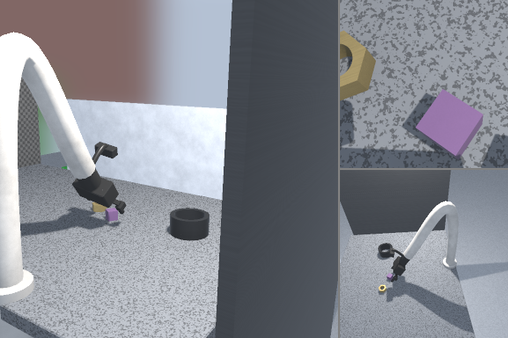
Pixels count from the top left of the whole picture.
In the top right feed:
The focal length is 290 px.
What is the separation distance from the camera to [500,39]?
198mm

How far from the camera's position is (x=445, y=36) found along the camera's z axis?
206mm

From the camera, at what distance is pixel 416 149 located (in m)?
0.183

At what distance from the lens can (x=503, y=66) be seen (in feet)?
0.628

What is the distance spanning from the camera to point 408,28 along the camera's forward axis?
0.213m
